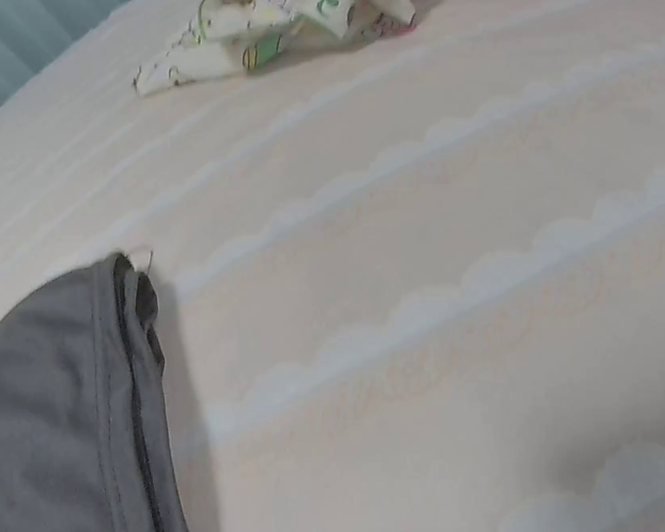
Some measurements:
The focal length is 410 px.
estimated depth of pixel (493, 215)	16.7 cm
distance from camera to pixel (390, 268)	16.3 cm
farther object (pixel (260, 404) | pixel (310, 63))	Pixel (310, 63)
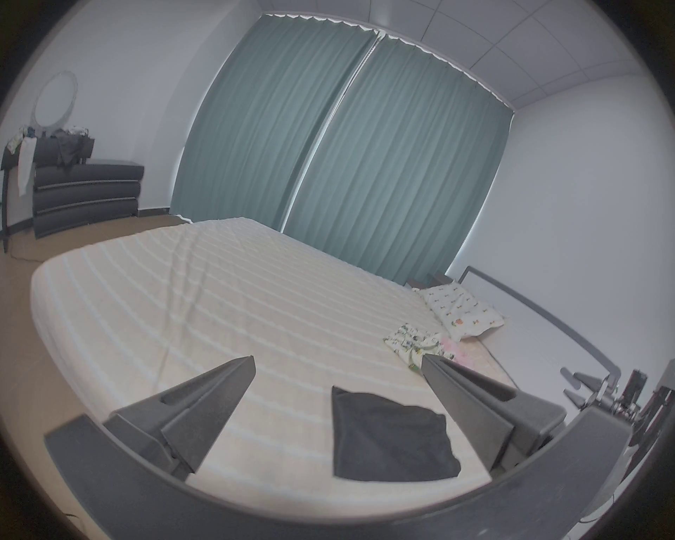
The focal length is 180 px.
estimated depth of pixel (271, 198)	167.9 cm
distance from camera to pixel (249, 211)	173.3 cm
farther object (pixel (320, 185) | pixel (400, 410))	Pixel (320, 185)
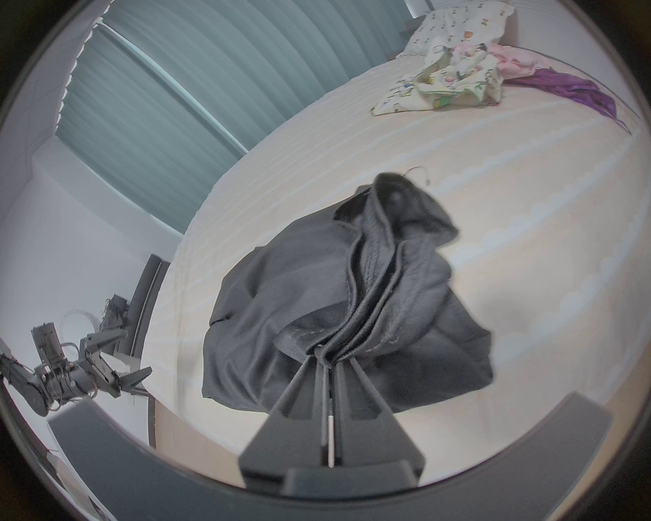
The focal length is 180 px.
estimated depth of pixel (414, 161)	18.6 cm
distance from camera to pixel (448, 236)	12.3 cm
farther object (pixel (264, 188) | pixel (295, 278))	Pixel (264, 188)
